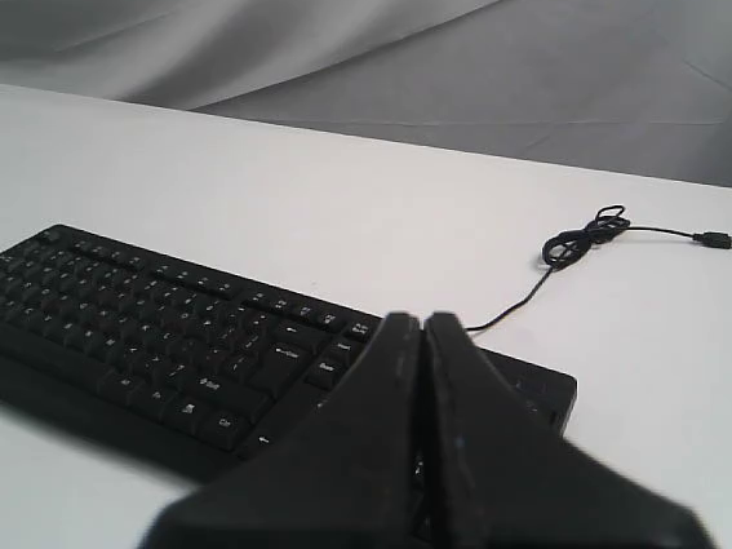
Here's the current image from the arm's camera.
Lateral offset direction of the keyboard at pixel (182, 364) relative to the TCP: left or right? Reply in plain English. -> Should be left.
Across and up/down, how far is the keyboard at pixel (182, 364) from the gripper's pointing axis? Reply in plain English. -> It's 132 mm left and 137 mm down.
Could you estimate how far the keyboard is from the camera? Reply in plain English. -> That's 370 mm.
